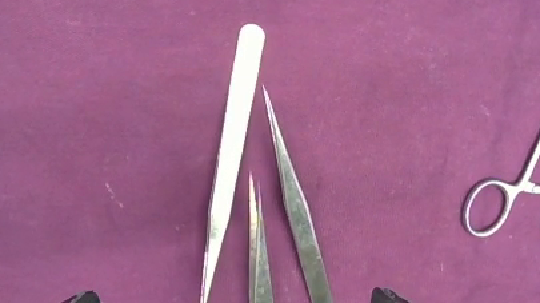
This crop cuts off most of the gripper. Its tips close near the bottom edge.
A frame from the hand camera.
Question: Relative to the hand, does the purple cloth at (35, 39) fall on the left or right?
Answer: Left.

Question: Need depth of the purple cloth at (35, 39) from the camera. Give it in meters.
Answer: 0.200 m.

